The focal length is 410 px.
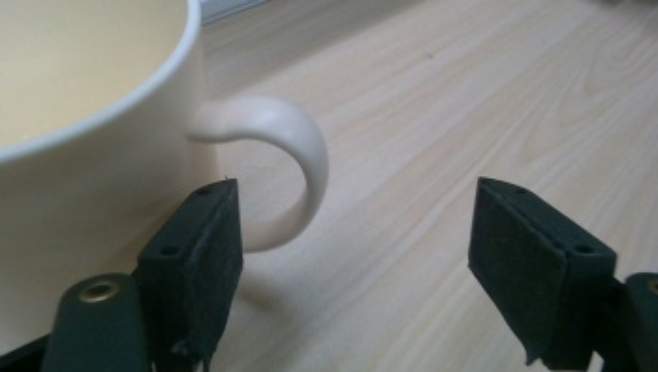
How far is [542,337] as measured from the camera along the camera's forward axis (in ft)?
0.25

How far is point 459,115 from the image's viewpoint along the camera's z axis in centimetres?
21.9

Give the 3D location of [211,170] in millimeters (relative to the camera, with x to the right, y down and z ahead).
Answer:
(-27, -4, 93)

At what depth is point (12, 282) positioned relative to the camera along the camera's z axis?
84 mm

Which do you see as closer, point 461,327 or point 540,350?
point 540,350

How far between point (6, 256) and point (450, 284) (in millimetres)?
140

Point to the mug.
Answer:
[40,126]

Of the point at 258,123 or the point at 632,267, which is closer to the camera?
the point at 258,123

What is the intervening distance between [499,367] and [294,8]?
21.8 cm

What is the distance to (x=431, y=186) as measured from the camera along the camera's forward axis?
0.613ft

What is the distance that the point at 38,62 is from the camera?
12.5 centimetres

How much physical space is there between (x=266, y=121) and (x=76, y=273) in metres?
0.06

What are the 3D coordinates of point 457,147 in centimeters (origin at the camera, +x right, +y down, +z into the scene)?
(6.4, -1.9, 20.4)

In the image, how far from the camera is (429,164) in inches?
7.64

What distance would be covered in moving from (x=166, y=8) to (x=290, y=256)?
3.67 inches

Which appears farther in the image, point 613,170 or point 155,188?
point 613,170

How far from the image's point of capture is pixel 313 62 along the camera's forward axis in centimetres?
22.2

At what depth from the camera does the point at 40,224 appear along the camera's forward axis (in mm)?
72
